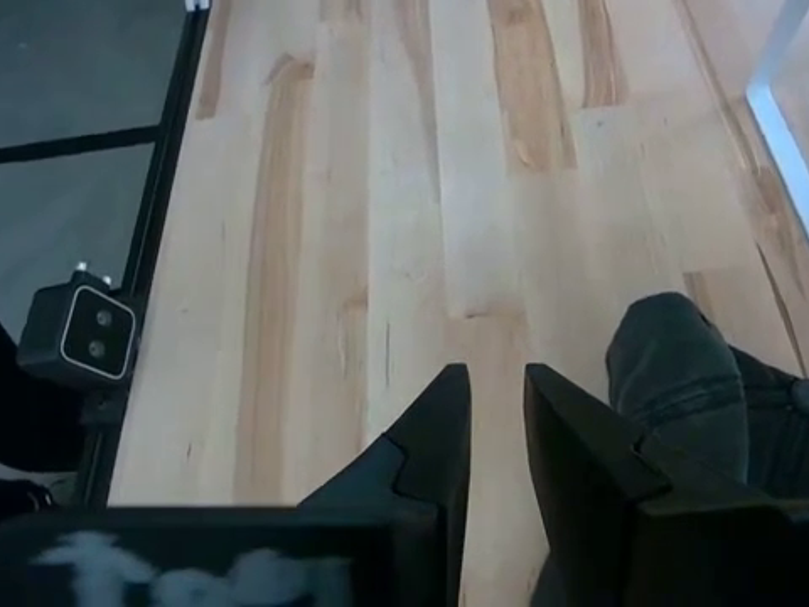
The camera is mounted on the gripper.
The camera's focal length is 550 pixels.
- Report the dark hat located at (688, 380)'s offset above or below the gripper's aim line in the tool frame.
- down by 54 mm
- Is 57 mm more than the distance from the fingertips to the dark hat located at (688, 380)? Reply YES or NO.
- NO
